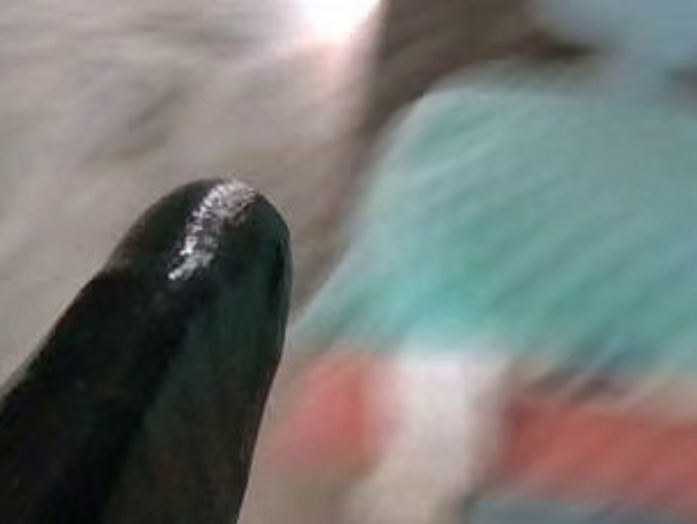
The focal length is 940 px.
Depth comparison between point x=373, y=230 and point x=95, y=336: which is farther? Answer in a sentence. -> As for point x=373, y=230 and point x=95, y=336, the farther away is point x=373, y=230.
I need to know: is the point @ x=682, y=306 over 60 centimeters from the camera? Return a boolean. -> False
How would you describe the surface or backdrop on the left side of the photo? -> A blurry, pale greyish-beige surface
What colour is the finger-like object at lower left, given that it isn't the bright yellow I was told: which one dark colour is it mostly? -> Black
distance from camera to point x=399, y=338 (cm)? Answer in a sentence. -> From the viewpoint of this photo, point x=399, y=338 is 46.6 centimeters away.
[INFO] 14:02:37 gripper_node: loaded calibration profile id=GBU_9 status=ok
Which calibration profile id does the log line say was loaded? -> GBU_9
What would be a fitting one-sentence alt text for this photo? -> A dark, rounded fingertip with a shiny streak points up in front of a blurred teal, red and white background.
